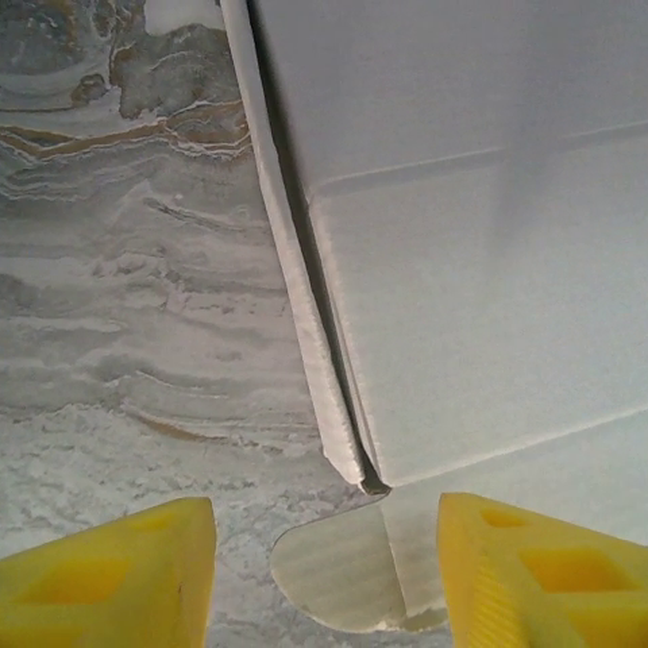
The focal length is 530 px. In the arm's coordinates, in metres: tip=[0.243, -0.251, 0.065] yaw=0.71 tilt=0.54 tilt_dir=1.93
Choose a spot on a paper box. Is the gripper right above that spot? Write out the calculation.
Paper box: at (525, 270)
Going straight down, the gripper lands at: (285, 465)
Offset right in the picture ≈ 0.055 m
Offset up in the picture ≈ 0.050 m
Picture right, in the arm's axes = (cos(yaw), sin(yaw)) = (cos(0.71), sin(0.71)) = (0.758, 0.652)
Picture up, in the arm's axes = (-sin(yaw), cos(yaw)) = (-0.652, 0.758)
Move = offset right · picture right + offset up · picture up = 0.055 · (0.758, 0.652) + 0.050 · (-0.652, 0.758) = (0.009, 0.074) m
Goal = tip + move = (0.243, -0.251) + (0.009, 0.074) = (0.252, -0.177) m
Distance to move = √(0.009² + 0.074²) = 0.075 m
Lined up (within 0.02 m)? 0.075 ≥ 0.02, so no
